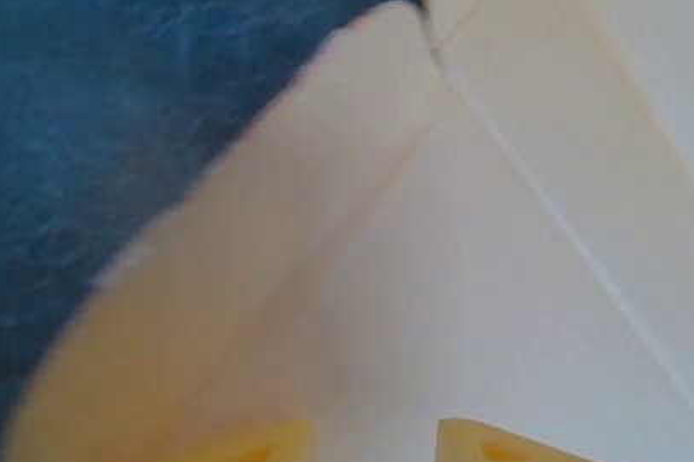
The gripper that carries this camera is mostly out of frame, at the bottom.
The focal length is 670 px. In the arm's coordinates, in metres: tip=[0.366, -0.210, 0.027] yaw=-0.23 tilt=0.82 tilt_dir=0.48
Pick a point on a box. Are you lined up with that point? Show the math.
Box: at (648, 99)
Spot straight below the gripper: (316, 427)
Error right in the image: about 0.088 m
Error up in the image: about 0.061 m
Image right, in the arm's axes = (cos(yaw), sin(yaw)) = (cos(-0.23), sin(-0.23)) = (0.974, -0.228)
Image up, in the arm's axes = (-sin(yaw), cos(yaw)) = (0.228, 0.974)
Move = error right * image right + error up * image up = 0.088 * (0.974, -0.228) + 0.061 * (0.228, 0.974) = (0.100, 0.039) m
New position = tip + move = (0.366, -0.210) + (0.100, 0.039) = (0.466, -0.171) m
Length of the move = sqrt(0.100^2 + 0.039^2) = 0.107 m
Lined up (within 0.02 m)? 0.107 >= 0.02, so no
